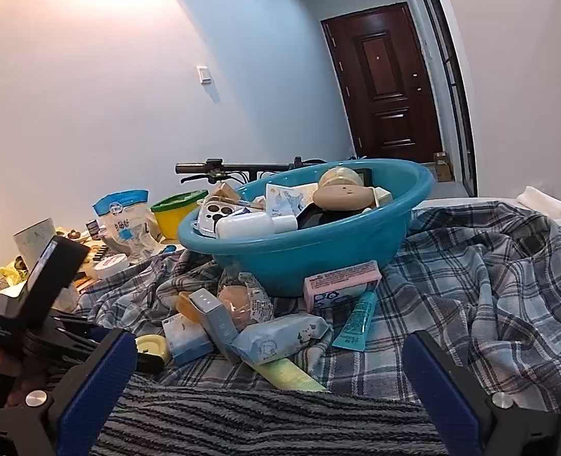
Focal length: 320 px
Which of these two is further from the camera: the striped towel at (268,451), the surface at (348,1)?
the surface at (348,1)

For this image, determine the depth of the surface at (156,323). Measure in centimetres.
34.8 cm

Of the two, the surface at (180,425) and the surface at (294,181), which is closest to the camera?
the surface at (180,425)

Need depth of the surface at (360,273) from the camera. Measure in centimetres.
28.8 cm

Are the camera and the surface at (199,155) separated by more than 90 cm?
yes

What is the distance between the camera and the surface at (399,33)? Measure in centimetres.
322.7 cm

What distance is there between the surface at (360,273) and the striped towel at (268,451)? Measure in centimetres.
19.4 cm

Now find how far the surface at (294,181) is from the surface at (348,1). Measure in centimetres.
403.8 cm

